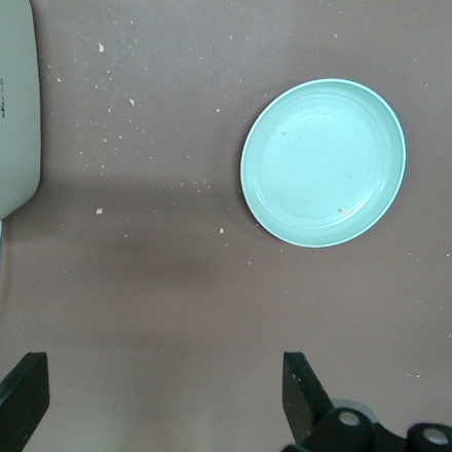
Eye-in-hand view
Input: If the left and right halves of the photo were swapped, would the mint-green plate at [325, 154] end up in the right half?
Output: no
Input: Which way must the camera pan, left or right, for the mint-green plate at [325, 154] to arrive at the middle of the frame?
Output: right
